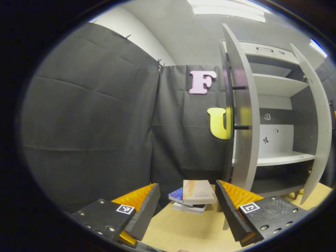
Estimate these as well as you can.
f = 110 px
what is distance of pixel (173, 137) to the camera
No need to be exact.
The z-distance from the camera to pixel (173, 137) is 99 cm.
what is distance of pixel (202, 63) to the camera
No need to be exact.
The z-distance from the camera to pixel (202, 63) is 267 cm.
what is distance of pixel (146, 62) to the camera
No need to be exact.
The z-distance from the camera to pixel (146, 62) is 103 cm.
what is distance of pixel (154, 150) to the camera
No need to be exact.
The z-distance from the camera to pixel (154, 150) is 104 cm.
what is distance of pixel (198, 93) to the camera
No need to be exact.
The z-distance from the camera to pixel (198, 93) is 100 cm.
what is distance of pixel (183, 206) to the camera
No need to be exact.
The z-distance from the camera to pixel (183, 206) is 48 cm.
